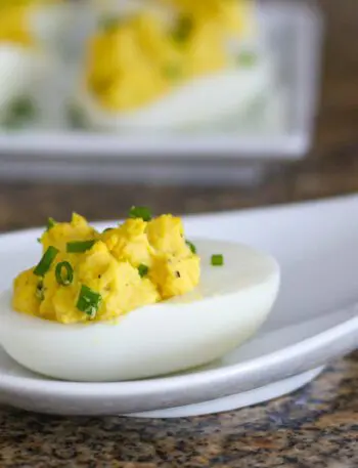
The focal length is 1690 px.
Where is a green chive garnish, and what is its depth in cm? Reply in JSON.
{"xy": [88, 301], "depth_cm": 31.2}
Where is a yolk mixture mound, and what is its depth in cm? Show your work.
Position in the image: (106, 269)
Edges: (14, 290), (194, 249)
Apparent size = sqrt((194 - 14)^2 + (290 - 249)^2) = 185 px
Actual size ≈ 3.5 cm
Distance from the camera = focal length * actual size / apparent size = 1690 * 3.5 / 185 = 32.0 cm
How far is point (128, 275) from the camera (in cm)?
31.6
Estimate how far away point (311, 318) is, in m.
0.354
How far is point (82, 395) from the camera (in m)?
0.305
